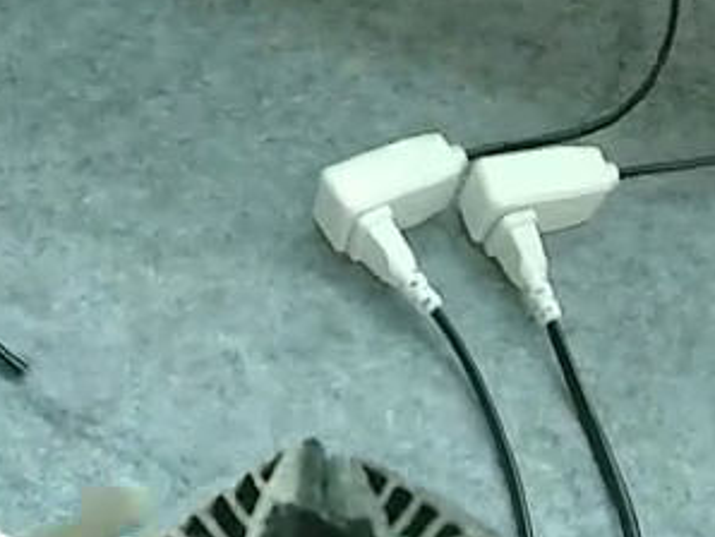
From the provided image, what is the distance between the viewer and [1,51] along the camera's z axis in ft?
1.337

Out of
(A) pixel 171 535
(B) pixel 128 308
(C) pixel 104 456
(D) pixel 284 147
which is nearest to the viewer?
(A) pixel 171 535

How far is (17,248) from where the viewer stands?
0.364m

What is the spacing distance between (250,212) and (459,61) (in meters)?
0.106

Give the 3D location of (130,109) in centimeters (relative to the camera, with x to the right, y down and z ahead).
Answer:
(-8.2, -5.8, 39.7)

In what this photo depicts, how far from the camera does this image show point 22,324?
0.349 meters

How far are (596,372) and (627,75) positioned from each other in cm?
13.2

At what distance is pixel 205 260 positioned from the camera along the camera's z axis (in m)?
0.365

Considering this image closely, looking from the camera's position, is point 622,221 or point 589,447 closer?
point 589,447

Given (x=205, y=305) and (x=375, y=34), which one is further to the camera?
(x=375, y=34)

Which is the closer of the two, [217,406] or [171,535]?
[171,535]

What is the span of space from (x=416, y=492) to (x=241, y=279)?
0.846 ft

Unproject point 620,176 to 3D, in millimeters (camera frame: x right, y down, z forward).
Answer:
(96, -34, 390)

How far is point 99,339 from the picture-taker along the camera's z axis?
13.70 inches

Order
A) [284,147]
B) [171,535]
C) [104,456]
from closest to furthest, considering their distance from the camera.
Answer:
[171,535], [104,456], [284,147]

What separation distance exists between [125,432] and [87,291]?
52mm

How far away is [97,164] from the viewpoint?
38.3 cm

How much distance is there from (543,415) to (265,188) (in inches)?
4.93

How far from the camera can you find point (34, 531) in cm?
31.5

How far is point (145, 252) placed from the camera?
365 millimetres

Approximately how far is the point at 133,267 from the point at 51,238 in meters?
0.029

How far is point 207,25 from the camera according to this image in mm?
420

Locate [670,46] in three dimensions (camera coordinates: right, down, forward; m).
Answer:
(0.125, -0.089, 0.425)
